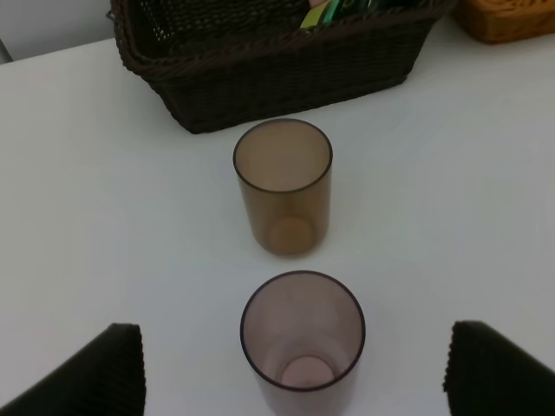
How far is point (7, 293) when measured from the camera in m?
0.416

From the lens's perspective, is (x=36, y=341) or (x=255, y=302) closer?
(x=255, y=302)

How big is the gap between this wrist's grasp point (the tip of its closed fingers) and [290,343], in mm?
248

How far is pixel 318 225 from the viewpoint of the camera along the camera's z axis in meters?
0.406

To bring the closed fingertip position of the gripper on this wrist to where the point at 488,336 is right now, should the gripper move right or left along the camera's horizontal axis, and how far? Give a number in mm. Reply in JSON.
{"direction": "right", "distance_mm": 39}

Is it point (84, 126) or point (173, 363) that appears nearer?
point (173, 363)

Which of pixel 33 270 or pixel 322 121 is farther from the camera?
pixel 322 121

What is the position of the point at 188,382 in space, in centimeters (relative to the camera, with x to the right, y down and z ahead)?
(-6.6, 12.1, 37.3)

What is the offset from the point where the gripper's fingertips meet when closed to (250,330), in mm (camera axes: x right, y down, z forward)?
(-22, 40, 185)

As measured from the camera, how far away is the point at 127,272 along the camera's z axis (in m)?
0.425

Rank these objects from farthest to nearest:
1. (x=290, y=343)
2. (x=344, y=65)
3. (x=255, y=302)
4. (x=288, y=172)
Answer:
(x=344, y=65) > (x=288, y=172) > (x=290, y=343) > (x=255, y=302)

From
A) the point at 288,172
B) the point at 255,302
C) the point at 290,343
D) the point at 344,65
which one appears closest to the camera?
the point at 255,302

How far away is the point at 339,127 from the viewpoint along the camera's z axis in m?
0.515

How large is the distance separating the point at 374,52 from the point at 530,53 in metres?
0.199

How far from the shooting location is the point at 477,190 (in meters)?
0.462

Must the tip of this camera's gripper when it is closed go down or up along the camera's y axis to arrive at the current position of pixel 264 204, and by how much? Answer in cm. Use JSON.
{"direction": "up", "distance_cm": 3.5}

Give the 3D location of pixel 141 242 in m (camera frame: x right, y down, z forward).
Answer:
(-0.118, 0.026, 0.442)

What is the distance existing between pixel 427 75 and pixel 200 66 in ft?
0.835

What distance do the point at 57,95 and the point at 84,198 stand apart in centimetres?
14.7

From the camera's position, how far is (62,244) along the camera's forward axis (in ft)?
1.447

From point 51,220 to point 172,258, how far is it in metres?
0.115

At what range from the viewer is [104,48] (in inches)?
23.35

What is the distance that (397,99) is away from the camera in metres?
0.535

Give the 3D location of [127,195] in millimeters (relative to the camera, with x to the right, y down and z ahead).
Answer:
(-139, -14, 471)

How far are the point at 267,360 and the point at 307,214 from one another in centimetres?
10.4

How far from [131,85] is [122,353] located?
0.493m

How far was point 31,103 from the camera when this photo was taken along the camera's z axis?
543 mm
